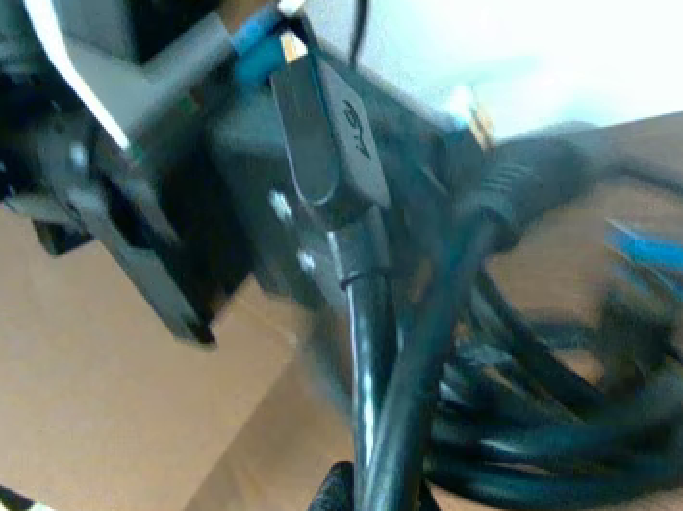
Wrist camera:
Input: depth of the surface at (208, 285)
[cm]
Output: 18.3
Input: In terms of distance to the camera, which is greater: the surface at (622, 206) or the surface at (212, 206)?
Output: surface at (622, 206)
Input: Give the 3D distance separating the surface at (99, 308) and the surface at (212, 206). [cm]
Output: 85.6
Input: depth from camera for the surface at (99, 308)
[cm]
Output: 95.7
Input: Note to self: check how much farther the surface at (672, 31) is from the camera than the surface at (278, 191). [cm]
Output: 42.4
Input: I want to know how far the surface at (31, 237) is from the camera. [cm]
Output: 91.8
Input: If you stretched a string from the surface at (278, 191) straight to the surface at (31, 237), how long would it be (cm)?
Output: 86.5
